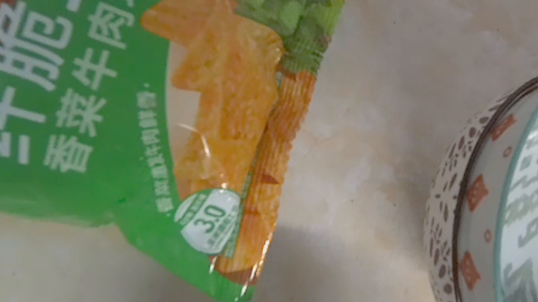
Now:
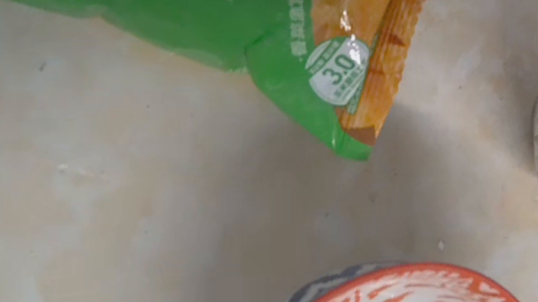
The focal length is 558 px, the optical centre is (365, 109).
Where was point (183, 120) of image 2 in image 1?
[54, 282]
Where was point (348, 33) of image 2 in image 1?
[214, 185]
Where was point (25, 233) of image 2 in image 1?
out of view
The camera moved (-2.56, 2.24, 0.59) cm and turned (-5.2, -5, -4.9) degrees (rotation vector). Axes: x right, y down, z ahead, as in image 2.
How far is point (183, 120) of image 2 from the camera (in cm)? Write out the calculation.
Match in image 1: (54, 282)
Lens distortion: small, but non-square pixels can throw off triangulation
Depth by eye: about 17.5 cm
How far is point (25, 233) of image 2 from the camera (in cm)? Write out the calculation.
Match in image 1: out of view, so can't triangulate
Depth by eye: about 15.9 cm
